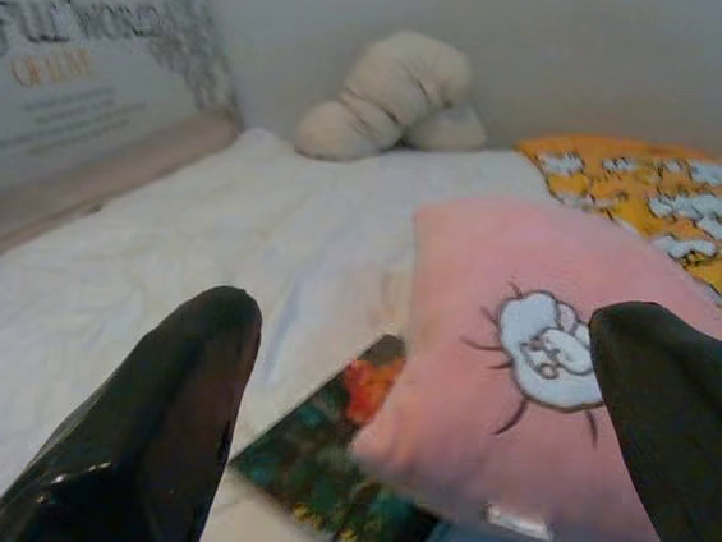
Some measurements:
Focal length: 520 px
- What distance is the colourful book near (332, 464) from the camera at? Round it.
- ~36 centimetres
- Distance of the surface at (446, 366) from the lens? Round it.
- ~27 centimetres
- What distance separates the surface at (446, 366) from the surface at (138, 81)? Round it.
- ~98 centimetres
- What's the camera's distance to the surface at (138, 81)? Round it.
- ~103 centimetres
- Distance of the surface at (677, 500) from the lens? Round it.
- ~7 centimetres
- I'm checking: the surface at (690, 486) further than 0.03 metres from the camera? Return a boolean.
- true
